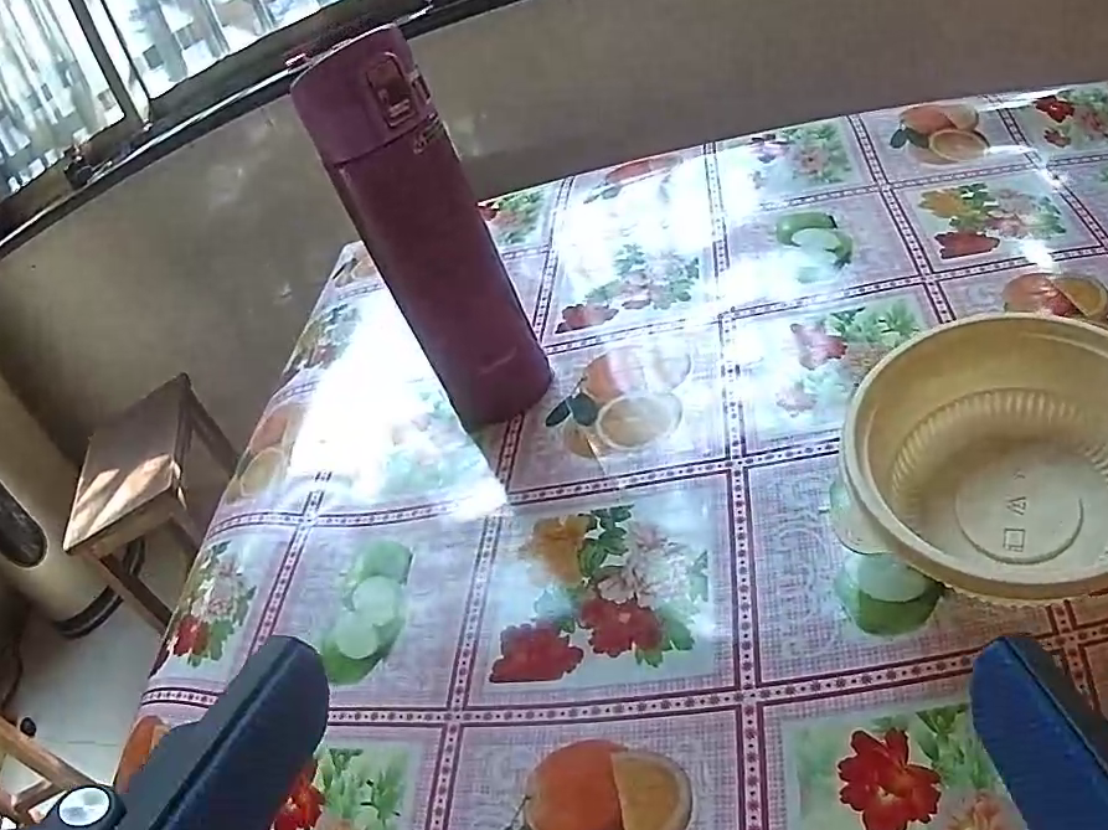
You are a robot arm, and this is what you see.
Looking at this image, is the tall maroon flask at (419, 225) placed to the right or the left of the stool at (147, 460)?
right
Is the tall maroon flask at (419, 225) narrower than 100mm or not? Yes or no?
yes
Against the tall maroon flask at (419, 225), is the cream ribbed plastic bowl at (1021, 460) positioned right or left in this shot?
right
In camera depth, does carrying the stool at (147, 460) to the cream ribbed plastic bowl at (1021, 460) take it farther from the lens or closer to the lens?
closer
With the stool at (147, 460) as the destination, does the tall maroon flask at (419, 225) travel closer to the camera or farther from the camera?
farther
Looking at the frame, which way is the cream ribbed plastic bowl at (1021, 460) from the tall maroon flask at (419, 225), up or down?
down
